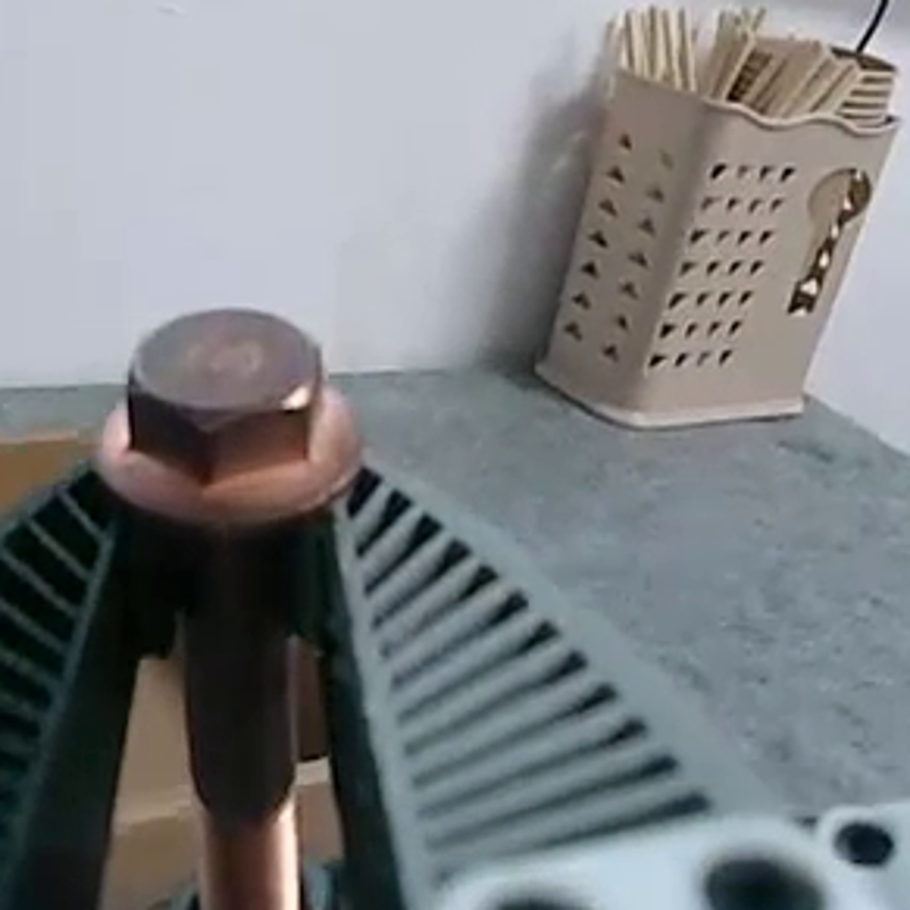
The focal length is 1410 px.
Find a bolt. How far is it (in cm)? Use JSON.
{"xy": [232, 423], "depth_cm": 11.0}
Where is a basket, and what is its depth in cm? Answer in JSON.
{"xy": [711, 242], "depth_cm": 66.1}
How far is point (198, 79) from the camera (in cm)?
55.4
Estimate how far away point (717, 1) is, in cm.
70.4
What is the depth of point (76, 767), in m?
0.102
